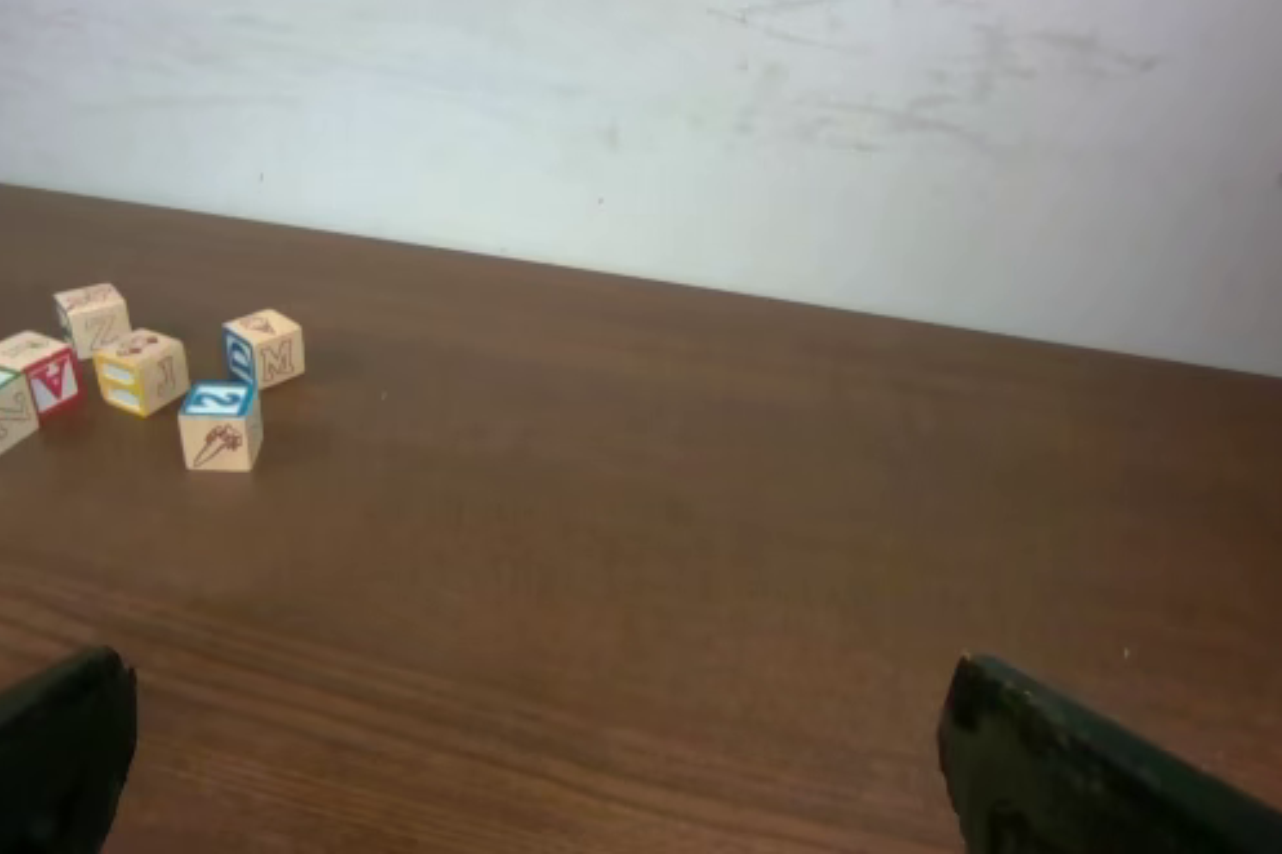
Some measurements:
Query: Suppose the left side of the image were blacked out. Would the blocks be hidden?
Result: Yes
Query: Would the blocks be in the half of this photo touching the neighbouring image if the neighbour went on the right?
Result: No
